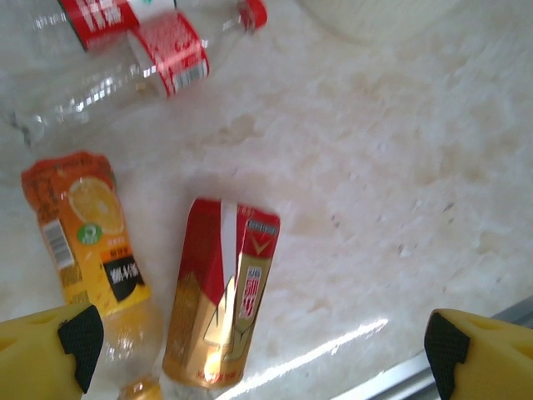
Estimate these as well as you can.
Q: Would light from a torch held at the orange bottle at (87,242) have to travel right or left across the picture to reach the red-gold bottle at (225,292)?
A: Right
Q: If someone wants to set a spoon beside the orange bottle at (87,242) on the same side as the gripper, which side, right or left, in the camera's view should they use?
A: Right
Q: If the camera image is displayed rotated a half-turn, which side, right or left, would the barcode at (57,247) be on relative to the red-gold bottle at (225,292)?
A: Right
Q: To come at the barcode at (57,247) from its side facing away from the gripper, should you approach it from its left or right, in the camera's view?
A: Left
